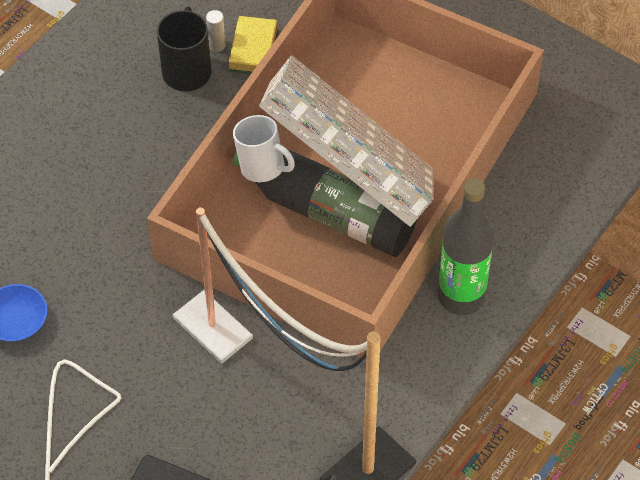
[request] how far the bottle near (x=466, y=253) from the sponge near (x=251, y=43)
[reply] 0.64 metres
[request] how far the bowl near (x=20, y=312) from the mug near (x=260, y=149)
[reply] 0.46 metres
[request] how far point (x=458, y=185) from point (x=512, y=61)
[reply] 0.31 metres
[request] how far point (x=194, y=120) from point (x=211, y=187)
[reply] 0.15 metres
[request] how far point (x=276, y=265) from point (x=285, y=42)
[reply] 0.39 metres
